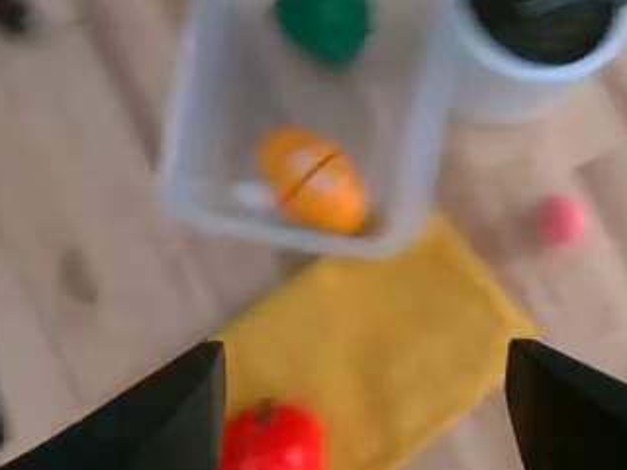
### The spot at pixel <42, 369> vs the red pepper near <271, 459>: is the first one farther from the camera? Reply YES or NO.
YES

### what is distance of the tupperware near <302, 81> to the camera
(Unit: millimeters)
381 millimeters

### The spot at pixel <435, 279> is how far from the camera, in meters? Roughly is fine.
0.36 meters

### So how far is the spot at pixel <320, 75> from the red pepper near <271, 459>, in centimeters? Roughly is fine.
22 centimeters

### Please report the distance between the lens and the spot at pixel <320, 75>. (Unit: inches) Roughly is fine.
15 inches

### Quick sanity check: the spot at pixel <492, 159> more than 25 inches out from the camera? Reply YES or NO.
NO

